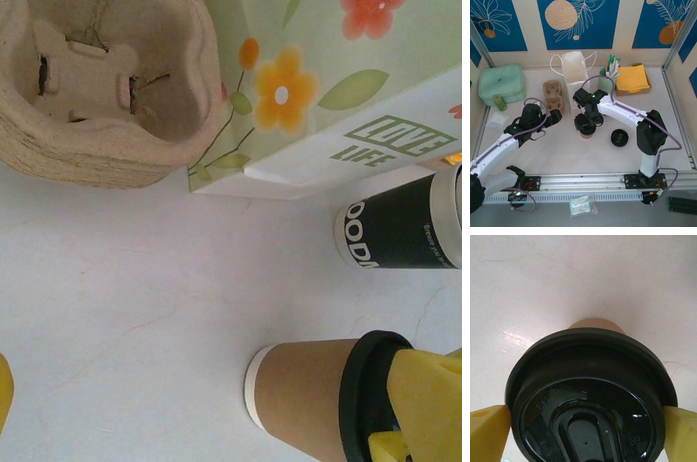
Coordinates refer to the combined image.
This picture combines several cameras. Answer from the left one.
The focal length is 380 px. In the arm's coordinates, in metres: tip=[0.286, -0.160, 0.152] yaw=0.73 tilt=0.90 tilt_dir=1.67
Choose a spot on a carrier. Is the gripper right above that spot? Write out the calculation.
Carrier: at (92, 87)
Where the gripper would land: (48, 346)
Offset right in the image ≈ 0.000 m
Offset up in the image ≈ 0.129 m
Image right, in the arm's axes = (cos(yaw), sin(yaw)) = (cos(0.73), sin(0.73)) = (0.745, 0.667)
Image up, in the arm's axes = (-sin(yaw), cos(yaw)) = (-0.667, 0.745)
Move = offset right × image right + offset up × image up = 0.000 × (0.745, 0.667) + 0.129 × (-0.667, 0.745) = (-0.086, 0.096) m
New position = tip + move = (0.286, -0.160) + (-0.086, 0.096) = (0.200, -0.064) m
Length of the move = √((-0.086)² + 0.096²) = 0.129 m
Lined up (within 0.02 m)? 0.129 ≥ 0.02, so no
